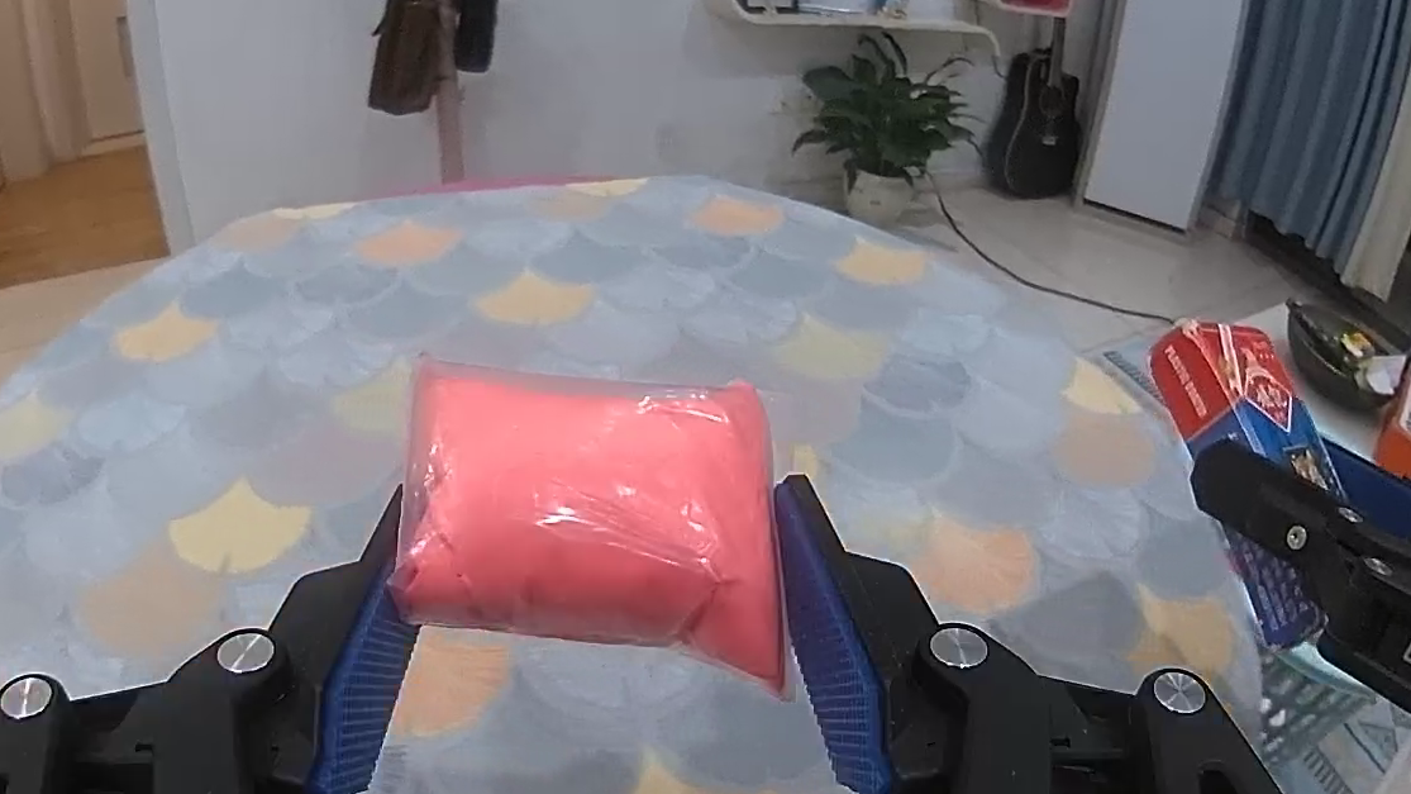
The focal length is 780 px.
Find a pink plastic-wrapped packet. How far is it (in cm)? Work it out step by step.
Pixel: (567, 510)
Opposite edges: (405, 496), (773, 539)
Size in pixels = sqrt((773 - 405)**2 + (539 - 496)**2) = 371 px
True size ~ 5.2 cm
Depth = focal length * true size / size in pixels = 780 * 5.2 / 371 = 10.9 cm
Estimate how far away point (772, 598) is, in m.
0.101
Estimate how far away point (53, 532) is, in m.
0.245
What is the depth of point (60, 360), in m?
0.335
